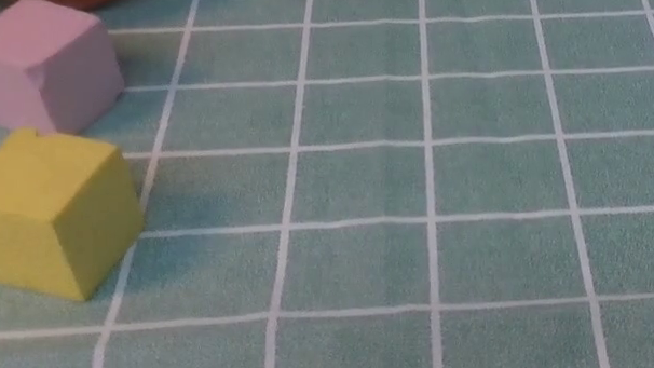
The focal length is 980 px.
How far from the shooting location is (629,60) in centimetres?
37.6

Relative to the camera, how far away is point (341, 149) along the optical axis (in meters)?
0.358

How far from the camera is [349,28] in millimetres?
414

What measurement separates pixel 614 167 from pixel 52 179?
182 millimetres

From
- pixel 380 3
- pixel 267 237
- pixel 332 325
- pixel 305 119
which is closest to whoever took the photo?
pixel 332 325

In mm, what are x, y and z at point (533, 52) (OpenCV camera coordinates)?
(82, -53, 388)

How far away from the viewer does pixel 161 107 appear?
1.281ft

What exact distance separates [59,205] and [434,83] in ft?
0.485

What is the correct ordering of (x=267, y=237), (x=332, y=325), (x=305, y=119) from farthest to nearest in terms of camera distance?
(x=305, y=119) > (x=267, y=237) > (x=332, y=325)

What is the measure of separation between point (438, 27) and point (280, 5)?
0.071 metres

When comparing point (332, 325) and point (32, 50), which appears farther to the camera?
point (32, 50)

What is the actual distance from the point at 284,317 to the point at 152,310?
0.136 ft

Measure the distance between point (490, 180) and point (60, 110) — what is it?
15.5cm

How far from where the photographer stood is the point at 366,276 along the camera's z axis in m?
0.312

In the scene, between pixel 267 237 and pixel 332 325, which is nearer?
pixel 332 325

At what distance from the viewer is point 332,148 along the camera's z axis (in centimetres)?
36.0

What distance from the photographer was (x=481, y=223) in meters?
0.322

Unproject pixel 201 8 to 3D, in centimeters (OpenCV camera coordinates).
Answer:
(-5.3, -7.6, 43.9)

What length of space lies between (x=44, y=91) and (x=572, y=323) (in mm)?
200

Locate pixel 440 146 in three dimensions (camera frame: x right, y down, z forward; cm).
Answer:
(4.1, -1.4, 35.3)

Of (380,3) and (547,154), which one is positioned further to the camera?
(380,3)

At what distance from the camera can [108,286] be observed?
12.80 inches

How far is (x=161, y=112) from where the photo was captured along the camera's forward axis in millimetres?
388
